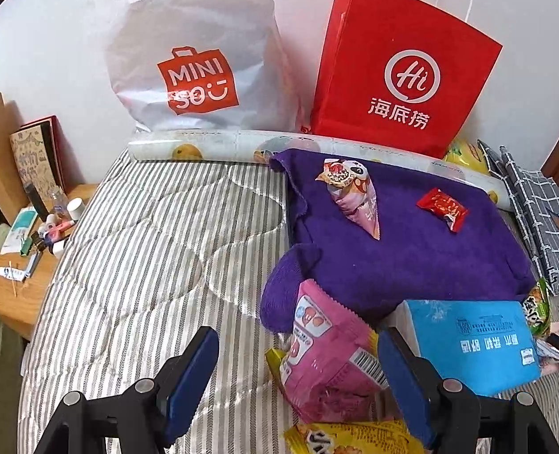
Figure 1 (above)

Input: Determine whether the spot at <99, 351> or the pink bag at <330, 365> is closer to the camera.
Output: From the camera's viewpoint, the closer of the spot at <99, 351> and the pink bag at <330, 365> is the pink bag at <330, 365>.
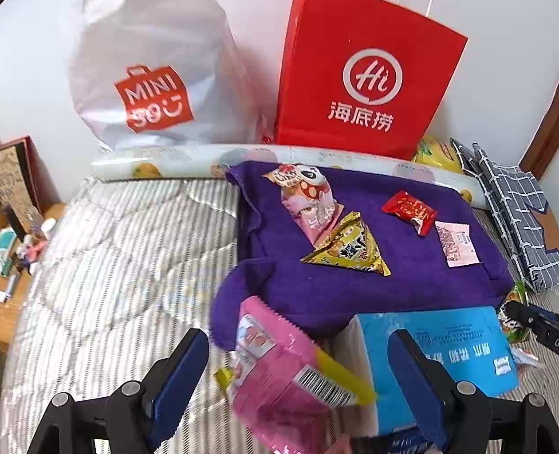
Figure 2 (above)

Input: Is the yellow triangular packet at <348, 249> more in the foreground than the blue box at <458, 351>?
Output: Nope
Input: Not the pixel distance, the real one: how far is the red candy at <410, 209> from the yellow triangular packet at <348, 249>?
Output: The distance of the red candy at <410, 209> from the yellow triangular packet at <348, 249> is about 138 millimetres.
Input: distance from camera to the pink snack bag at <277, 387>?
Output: The depth at the pink snack bag at <277, 387> is 132 millimetres.
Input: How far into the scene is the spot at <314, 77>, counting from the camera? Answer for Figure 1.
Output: The camera sees the spot at <314, 77> at a depth of 421 millimetres.
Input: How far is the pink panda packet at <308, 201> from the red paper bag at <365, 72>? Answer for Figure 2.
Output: Going straight from the pink panda packet at <308, 201> to the red paper bag at <365, 72> covers 204 millimetres.
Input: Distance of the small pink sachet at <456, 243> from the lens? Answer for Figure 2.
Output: The distance from the camera to the small pink sachet at <456, 243> comes out to 300 millimetres.
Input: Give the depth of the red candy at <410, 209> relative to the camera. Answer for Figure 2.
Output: The distance from the camera to the red candy at <410, 209> is 323 millimetres.
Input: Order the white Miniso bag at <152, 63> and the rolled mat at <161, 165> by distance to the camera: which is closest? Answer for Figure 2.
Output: Of the white Miniso bag at <152, 63> and the rolled mat at <161, 165>, nearest the camera position is the white Miniso bag.
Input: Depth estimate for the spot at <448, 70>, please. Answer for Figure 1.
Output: The spot at <448, 70> is at a depth of 284 millimetres.
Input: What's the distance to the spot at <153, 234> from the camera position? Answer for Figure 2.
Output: By my estimate, the spot at <153, 234> is 277 millimetres from the camera.
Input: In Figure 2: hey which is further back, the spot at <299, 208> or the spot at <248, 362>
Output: Of the spot at <299, 208> and the spot at <248, 362>, the one farther from the camera is the spot at <299, 208>.
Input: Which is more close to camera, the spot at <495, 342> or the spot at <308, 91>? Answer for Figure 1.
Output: Looking at the spot at <495, 342> and the spot at <308, 91>, what sits nearer the lens is the spot at <495, 342>.
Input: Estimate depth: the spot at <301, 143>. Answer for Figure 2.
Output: By my estimate, the spot at <301, 143> is 395 millimetres from the camera.
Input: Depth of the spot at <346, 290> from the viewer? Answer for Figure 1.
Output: Looking through the camera, the spot at <346, 290> is about 239 millimetres away.
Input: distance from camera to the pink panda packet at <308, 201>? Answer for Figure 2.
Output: Along the camera's viewing axis, the pink panda packet at <308, 201> is 278 millimetres out.
